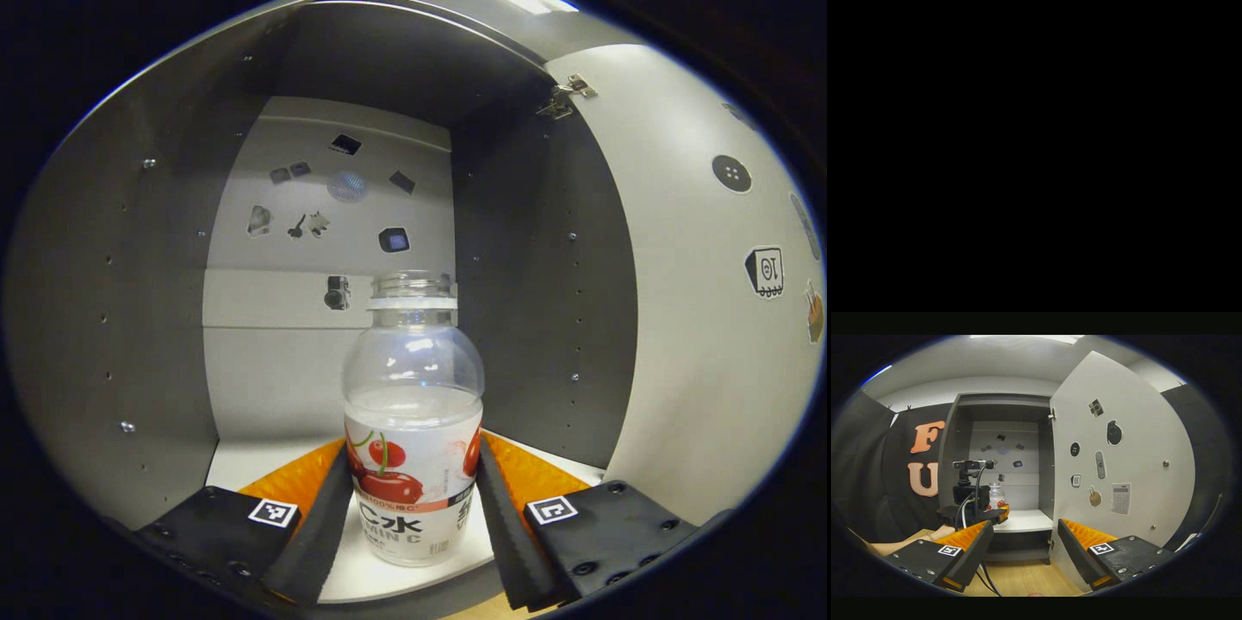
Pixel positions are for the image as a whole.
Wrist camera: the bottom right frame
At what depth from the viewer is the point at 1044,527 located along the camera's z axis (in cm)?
45.3

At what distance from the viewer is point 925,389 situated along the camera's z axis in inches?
43.01

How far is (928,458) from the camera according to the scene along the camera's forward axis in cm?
68.7

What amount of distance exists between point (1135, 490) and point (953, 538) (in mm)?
222

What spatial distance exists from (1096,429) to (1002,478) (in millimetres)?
545

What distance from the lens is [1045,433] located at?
613mm

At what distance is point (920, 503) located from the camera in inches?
25.92

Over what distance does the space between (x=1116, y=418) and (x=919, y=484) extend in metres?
1.058

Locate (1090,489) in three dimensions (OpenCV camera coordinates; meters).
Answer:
(0.111, 0.054, 0.262)

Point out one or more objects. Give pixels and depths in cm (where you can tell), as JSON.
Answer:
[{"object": "wooden table", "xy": [1022, 577]}, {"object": "bottle", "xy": [995, 495], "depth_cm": 41.3}, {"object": "cabinet", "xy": [948, 453], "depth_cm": 37.3}]

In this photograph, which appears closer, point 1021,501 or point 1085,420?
point 1085,420

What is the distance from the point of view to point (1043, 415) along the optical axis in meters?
0.618

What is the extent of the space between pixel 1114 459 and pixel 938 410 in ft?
3.569

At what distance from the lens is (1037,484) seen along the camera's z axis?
71.4 cm

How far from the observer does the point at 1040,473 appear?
679mm

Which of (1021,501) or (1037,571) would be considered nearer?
(1037,571)

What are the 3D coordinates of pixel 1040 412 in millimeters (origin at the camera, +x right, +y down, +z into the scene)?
(21, -280, 584)

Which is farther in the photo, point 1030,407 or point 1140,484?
point 1030,407
